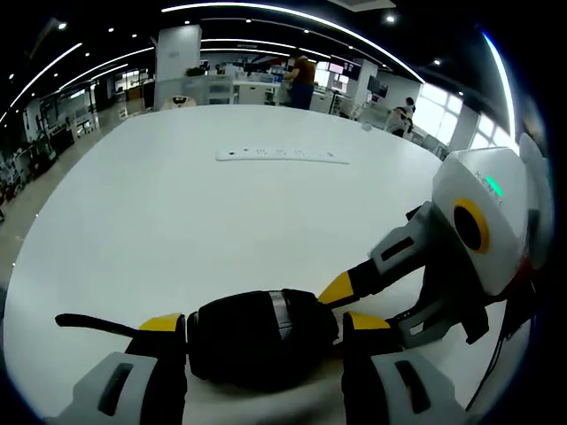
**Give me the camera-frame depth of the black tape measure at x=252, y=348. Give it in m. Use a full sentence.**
From where the picture was taken, the black tape measure at x=252, y=348 is about 0.063 meters away.

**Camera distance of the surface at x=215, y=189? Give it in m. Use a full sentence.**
Measured from the camera, the surface at x=215, y=189 is 0.267 meters away.

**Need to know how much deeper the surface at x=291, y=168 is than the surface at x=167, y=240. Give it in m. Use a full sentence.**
Depth-wise, the surface at x=291, y=168 exceeds the surface at x=167, y=240 by 0.148 meters.

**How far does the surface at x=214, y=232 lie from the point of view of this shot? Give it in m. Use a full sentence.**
The distance between the lens and the surface at x=214, y=232 is 0.211 meters.

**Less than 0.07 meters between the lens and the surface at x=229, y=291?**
No.

